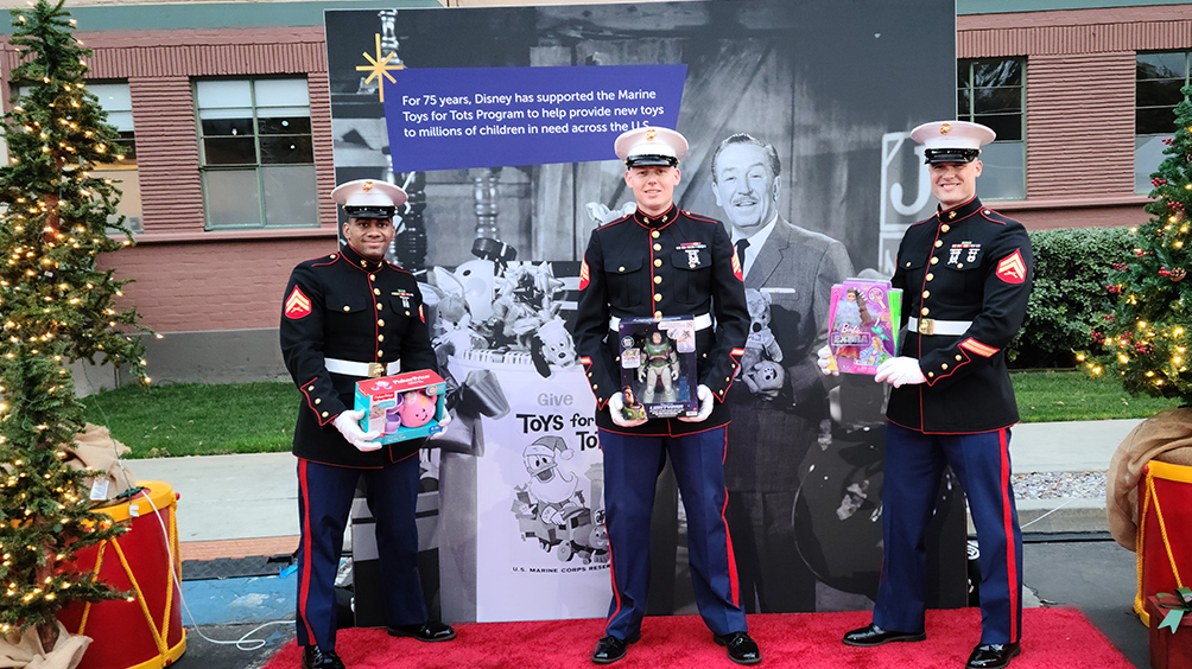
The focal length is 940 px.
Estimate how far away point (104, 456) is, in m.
3.811
